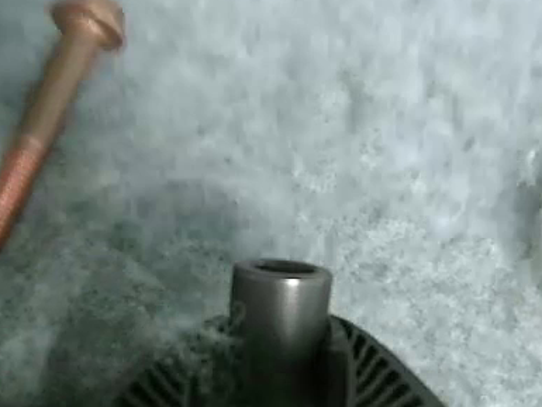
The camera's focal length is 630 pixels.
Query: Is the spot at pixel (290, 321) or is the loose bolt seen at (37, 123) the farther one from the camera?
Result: The loose bolt seen at (37, 123).
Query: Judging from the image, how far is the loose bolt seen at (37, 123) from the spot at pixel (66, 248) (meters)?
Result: 0.031m.
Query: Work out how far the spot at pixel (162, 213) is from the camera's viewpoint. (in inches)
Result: 6.4in.
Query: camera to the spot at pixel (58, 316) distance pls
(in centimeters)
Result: 15.0cm.
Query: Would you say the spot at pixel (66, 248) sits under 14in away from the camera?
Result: Yes.
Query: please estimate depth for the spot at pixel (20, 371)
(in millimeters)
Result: 145mm.
